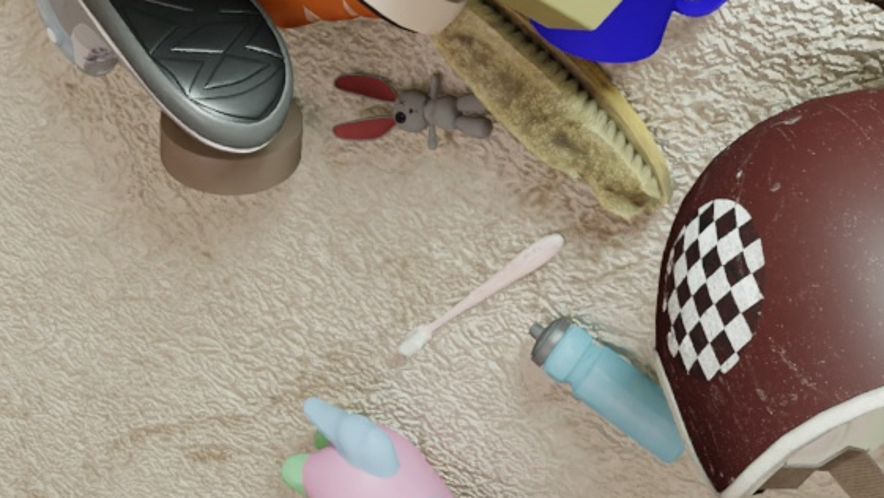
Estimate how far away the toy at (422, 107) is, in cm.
93.8
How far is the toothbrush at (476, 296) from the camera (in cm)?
100.4
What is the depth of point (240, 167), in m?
0.956
